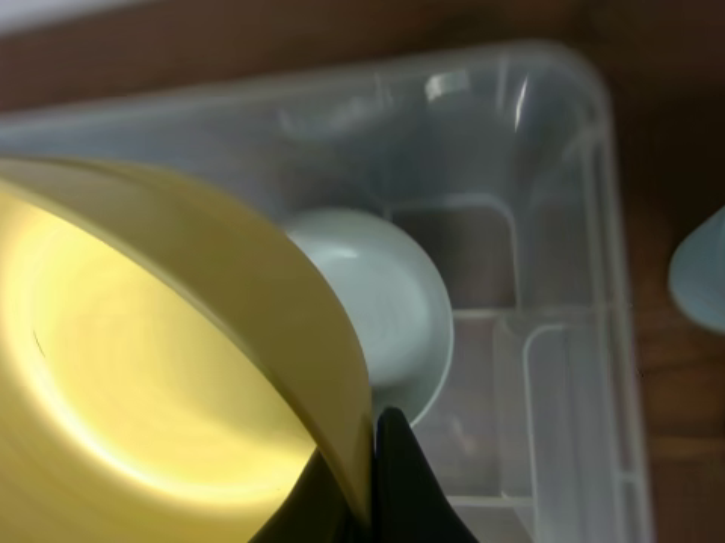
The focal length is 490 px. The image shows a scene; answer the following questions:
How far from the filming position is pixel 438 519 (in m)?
0.062

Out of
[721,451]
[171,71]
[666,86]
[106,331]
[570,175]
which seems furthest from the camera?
[171,71]

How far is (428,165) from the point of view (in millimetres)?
246

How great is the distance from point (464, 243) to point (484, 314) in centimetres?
4.3

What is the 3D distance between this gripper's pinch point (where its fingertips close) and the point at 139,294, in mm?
67

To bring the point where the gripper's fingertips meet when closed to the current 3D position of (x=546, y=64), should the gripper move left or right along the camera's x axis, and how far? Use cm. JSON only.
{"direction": "right", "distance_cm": 6.2}

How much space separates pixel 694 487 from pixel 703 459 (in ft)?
0.052

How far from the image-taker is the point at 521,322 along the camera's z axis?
0.924ft

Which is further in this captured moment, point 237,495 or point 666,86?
point 666,86

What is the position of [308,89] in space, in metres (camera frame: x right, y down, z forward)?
(-0.020, -0.068, 0.181)

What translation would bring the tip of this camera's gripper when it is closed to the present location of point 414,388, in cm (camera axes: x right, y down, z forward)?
(2.6, 2.3, 14.7)

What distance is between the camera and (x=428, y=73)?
173 millimetres

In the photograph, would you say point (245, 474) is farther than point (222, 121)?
No

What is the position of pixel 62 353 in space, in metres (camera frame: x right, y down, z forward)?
(-0.078, 0.021, 0.127)

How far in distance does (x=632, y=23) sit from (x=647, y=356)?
0.648ft

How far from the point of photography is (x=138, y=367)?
0.127 metres

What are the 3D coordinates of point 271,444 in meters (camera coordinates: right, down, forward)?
(-0.024, 0.045, 0.127)

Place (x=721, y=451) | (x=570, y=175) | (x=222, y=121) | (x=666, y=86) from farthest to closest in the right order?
(x=666, y=86)
(x=721, y=451)
(x=222, y=121)
(x=570, y=175)

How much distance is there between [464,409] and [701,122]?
0.697 feet

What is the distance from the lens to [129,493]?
0.131 metres

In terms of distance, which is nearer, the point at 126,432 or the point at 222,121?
the point at 126,432

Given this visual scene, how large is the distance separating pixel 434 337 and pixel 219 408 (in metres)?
0.132

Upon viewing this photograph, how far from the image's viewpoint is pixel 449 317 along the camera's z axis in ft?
0.750

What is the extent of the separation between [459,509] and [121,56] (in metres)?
0.387

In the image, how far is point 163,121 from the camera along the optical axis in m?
0.197

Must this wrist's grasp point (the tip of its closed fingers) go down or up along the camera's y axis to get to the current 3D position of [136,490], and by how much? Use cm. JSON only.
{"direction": "down", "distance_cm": 2.5}

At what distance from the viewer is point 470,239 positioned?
11.50 inches
